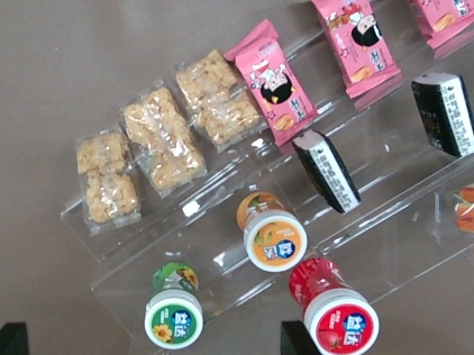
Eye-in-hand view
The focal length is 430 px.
Taking leftward in the camera view as positive, is the sideways position of the orange bottle at (273, 235) minus that of the gripper positive or negative?
=> negative
Fill the blank with right or left so the sentence is correct for the camera view: 'The gripper is not to the ___ of the red bottle at (337, 315).'
=> right
If a conveyor moved the red bottle at (337, 315) sideways until it reached the gripper, would it carry the red bottle at (337, 315) right or left in the camera image?
=> left
With y growing downward, would a filter keeping objects whose y is smaller than the y of the orange bottle at (273, 235) keep the red bottle at (337, 315)?
=> no
